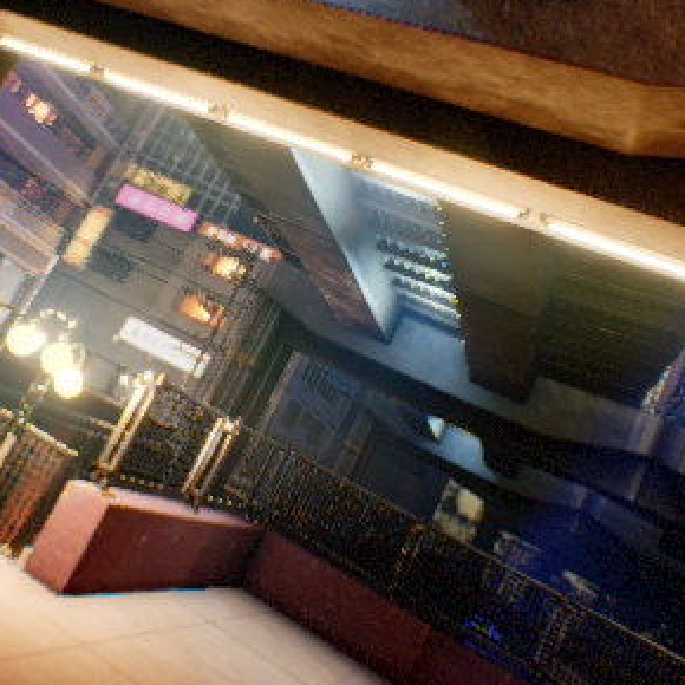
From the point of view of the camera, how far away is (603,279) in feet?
61.0

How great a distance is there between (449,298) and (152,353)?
24.4 m

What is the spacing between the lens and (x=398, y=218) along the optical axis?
2020 centimetres

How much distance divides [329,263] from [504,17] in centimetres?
1514

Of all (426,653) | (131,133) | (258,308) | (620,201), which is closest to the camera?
(620,201)

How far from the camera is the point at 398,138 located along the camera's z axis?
9.44m

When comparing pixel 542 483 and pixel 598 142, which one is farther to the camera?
pixel 542 483

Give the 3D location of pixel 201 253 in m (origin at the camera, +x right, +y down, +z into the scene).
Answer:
(-8.94, -5.77, 46.63)

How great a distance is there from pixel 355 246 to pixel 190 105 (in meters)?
11.0

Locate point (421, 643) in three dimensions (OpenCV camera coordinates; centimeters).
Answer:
(107, 422, 1164)

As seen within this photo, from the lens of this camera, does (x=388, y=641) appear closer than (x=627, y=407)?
Yes

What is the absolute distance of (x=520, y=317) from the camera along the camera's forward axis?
1926 cm

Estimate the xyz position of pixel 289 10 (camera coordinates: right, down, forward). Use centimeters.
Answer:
(-66, -412, 885)

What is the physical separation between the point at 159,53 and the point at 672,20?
22.1 ft

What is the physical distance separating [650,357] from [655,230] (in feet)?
50.3

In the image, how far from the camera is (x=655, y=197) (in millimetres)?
8580

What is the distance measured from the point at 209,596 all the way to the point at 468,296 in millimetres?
11362

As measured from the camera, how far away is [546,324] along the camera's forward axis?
2386 centimetres

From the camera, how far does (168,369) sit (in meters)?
44.8

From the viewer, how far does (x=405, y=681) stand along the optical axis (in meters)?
11.6

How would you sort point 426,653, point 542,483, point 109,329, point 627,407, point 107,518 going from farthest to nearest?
1. point 542,483
2. point 109,329
3. point 627,407
4. point 426,653
5. point 107,518

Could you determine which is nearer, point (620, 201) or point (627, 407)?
point (620, 201)

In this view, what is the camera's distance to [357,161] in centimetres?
1043
